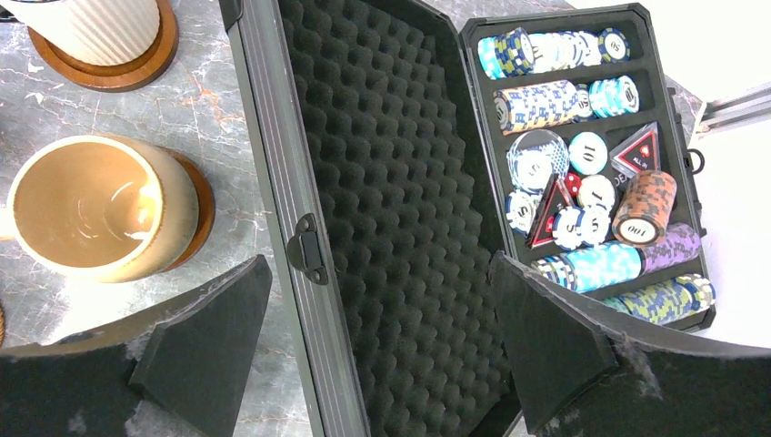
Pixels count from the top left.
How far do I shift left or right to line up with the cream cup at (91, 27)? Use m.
0.199 to the left
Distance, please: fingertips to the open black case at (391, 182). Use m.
0.129
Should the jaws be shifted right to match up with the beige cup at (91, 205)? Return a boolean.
False
